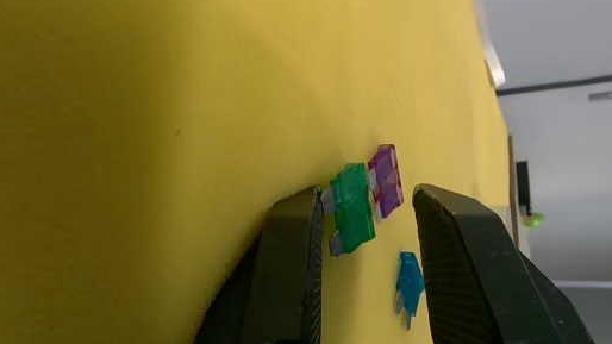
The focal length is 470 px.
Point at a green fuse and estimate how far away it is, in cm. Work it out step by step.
Position in the image: (345, 200)
Opposite edges: (342, 170), (353, 250)
Apparent span = √((353 − 342)² + (250 − 170)²) = 81 px
Physical span ≈ 1.8 cm
Depth = focal length × physical span / apparent span = 470 × 1.8 / 81 = 10.4 cm
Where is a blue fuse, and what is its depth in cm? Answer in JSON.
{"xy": [411, 286], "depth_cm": 15.8}
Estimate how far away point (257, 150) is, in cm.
8.5
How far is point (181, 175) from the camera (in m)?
0.067
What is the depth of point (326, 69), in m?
0.118
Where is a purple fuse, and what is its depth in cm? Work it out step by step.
Position in the image: (385, 182)
Opposite edges: (378, 146), (390, 212)
Apparent span = √((390 − 378)² + (212 − 146)²) = 67 px
Physical span ≈ 2.0 cm
Depth = focal length × physical span / apparent span = 470 × 2.0 / 67 = 14.0 cm
